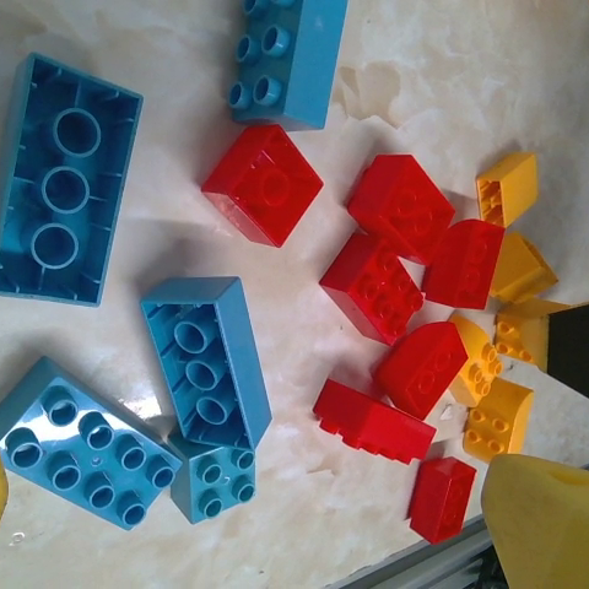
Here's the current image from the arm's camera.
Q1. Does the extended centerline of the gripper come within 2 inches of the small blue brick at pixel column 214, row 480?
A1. No

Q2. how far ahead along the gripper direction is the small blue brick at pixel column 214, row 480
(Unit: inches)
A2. 2.8

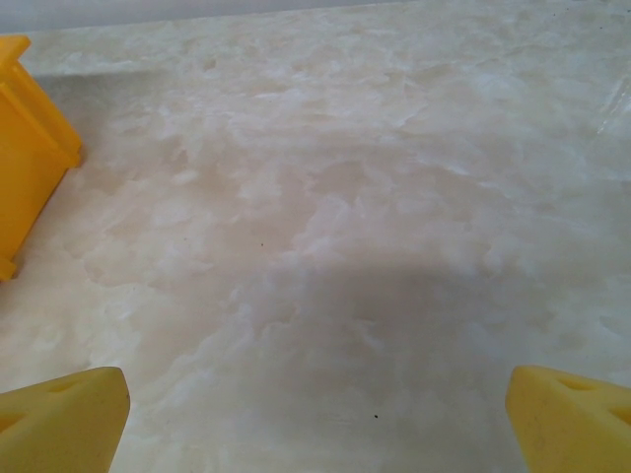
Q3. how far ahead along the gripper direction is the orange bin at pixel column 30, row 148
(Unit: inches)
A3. 6.8

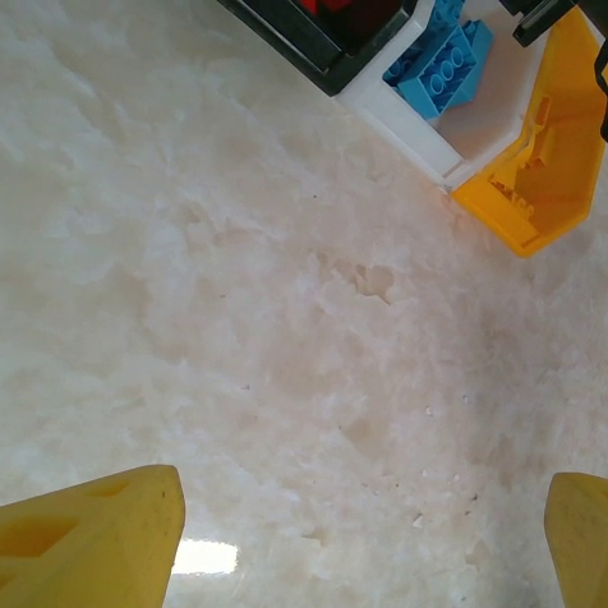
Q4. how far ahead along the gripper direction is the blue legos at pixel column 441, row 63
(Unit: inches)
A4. 12.5

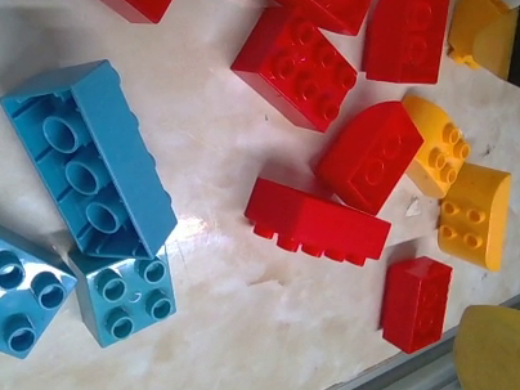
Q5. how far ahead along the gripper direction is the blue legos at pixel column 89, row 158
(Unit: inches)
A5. 2.8

